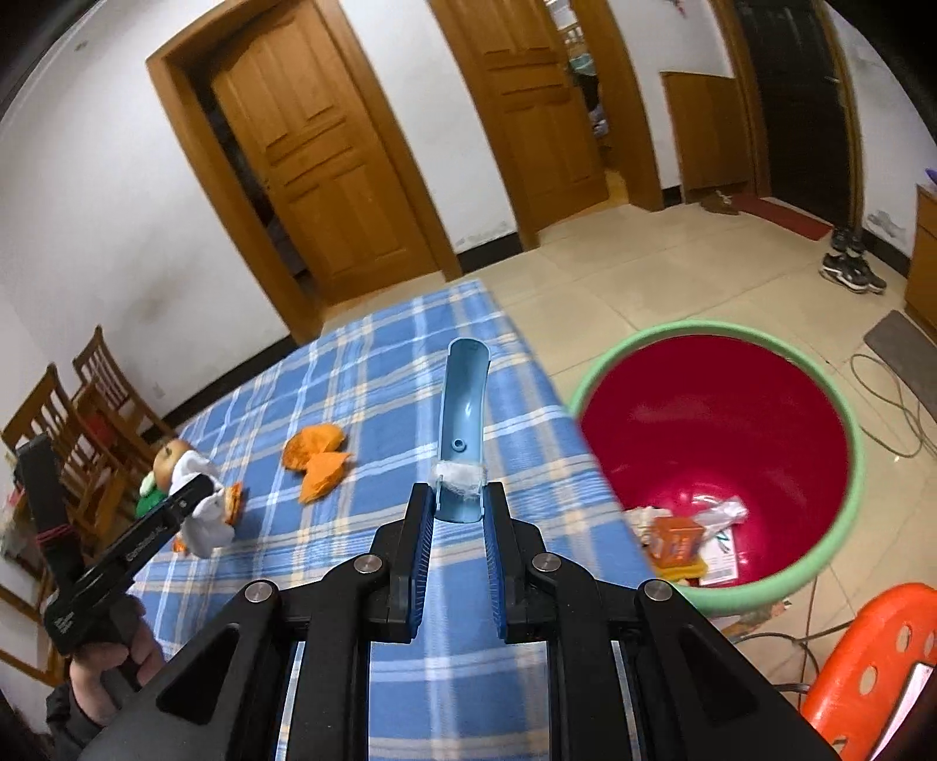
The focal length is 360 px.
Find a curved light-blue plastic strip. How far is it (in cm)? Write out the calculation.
Position in the image: (462, 410)
Opposite edges: (440, 428), (483, 431)
Size in pixels = sqrt((483 - 440)^2 + (431 - 428)^2) = 43 px
True size ≈ 1.7 cm
Depth = focal length * true size / size in pixels = 360 * 1.7 / 43 = 14.2 cm
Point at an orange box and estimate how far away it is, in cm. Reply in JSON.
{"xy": [676, 538], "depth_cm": 30.7}
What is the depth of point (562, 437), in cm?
22.8
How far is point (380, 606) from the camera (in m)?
0.070
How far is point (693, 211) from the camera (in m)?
1.602
